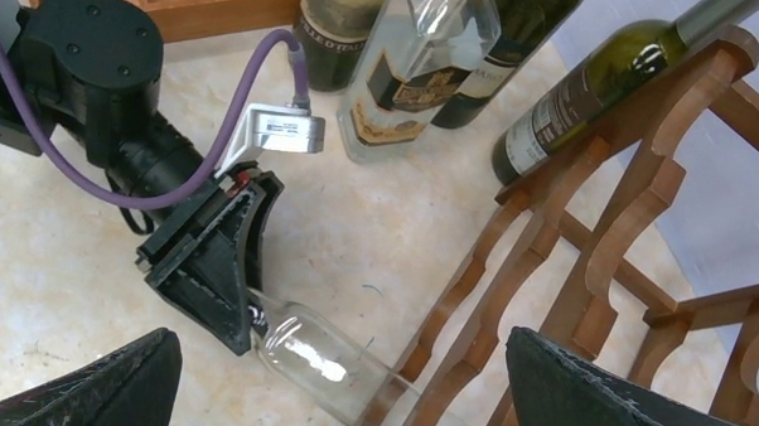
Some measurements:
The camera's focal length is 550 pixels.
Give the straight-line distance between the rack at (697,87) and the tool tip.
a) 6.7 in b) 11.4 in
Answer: b
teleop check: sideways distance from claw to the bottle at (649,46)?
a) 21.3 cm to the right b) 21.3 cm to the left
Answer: a
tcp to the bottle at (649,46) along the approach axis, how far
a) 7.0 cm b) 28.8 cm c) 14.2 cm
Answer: b
